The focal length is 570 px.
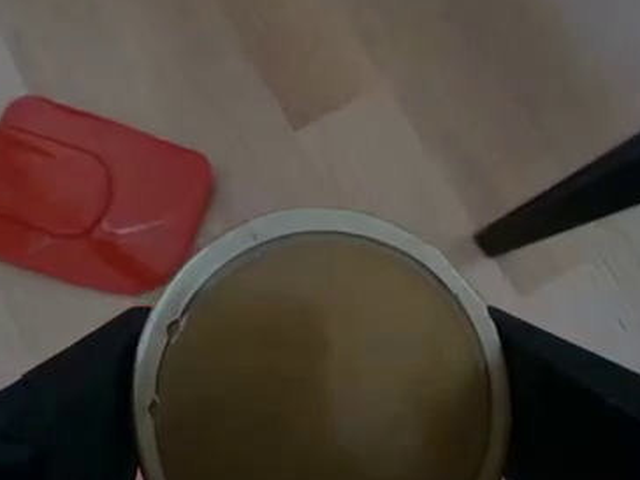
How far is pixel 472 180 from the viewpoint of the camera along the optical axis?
0.800 feet

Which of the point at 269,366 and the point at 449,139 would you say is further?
the point at 449,139

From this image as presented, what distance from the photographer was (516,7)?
0.855 ft

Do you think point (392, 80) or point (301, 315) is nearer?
point (301, 315)

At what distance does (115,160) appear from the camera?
0.712ft

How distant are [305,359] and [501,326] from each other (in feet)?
0.11

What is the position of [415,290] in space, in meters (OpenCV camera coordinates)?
(0.015, 0.008, 0.094)

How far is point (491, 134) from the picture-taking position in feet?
0.81

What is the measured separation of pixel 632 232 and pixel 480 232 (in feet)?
0.21

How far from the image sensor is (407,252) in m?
0.10

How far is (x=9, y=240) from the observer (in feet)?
0.68

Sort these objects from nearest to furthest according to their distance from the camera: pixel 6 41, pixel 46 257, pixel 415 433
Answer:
1. pixel 415 433
2. pixel 46 257
3. pixel 6 41

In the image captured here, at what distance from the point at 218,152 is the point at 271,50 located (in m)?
0.05

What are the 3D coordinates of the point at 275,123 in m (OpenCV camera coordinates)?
(-0.019, -0.048, 0.237)

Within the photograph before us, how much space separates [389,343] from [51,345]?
167 millimetres

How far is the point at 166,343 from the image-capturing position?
0.291ft

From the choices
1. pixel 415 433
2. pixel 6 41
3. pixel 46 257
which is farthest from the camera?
pixel 6 41

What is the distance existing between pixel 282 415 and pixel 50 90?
7.83 inches

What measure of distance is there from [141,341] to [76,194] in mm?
147

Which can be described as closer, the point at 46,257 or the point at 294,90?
the point at 46,257

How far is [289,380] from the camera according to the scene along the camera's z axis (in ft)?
0.28

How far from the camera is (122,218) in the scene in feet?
0.70

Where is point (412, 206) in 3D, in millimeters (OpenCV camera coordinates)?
(37, -14, 239)
